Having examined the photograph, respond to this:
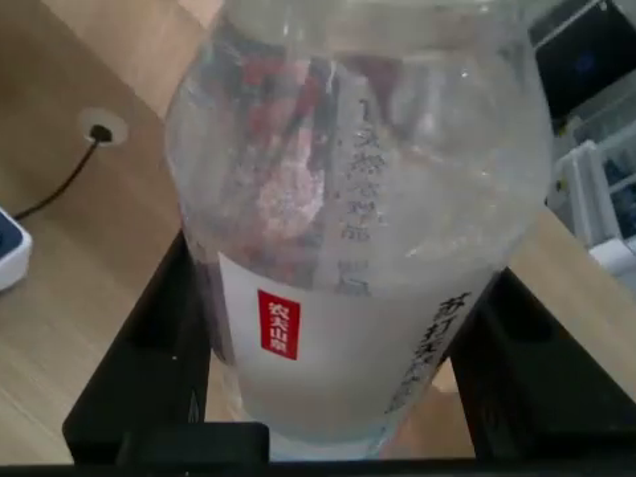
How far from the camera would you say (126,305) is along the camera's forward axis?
0.364m

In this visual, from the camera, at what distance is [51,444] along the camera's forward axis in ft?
0.945

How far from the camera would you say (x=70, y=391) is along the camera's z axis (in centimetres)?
30.8

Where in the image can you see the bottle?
[350, 227]

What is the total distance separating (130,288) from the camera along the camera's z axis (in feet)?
1.227

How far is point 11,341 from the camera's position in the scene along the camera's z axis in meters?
0.300
